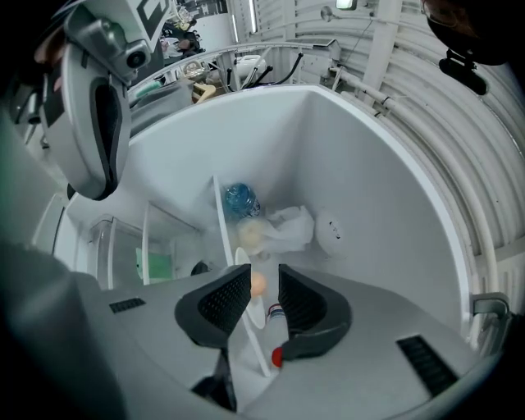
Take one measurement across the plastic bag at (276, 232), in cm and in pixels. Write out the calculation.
Actual size ≈ 10.7 cm
Edge pixels: (274, 213), (278, 252)
Size in the image = √((278 − 274)² + (252 − 213)²) = 39 px
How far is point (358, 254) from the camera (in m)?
0.18
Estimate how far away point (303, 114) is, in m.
0.20
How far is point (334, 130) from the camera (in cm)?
15.7
